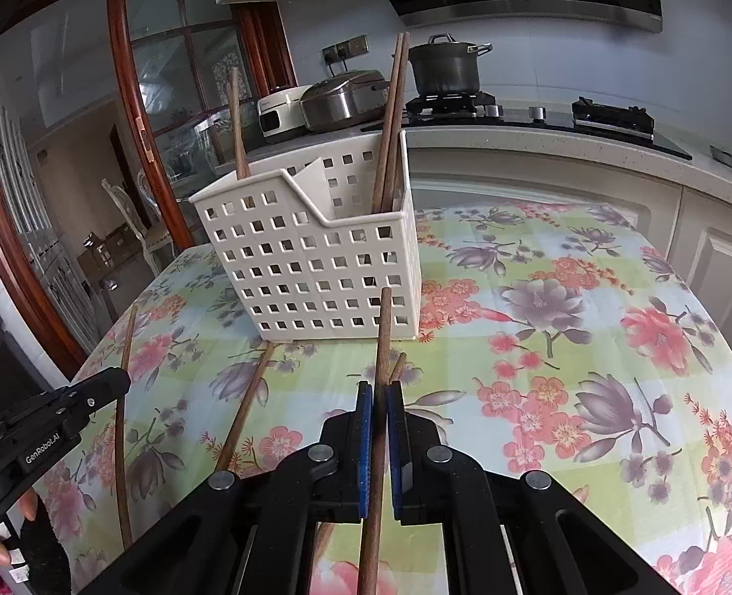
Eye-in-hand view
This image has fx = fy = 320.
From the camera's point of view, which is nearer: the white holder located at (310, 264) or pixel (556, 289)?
The white holder located at (310, 264)

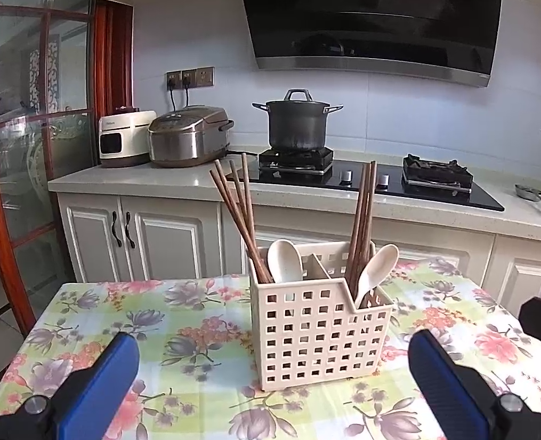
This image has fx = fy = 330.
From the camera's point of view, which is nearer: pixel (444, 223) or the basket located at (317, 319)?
The basket located at (317, 319)

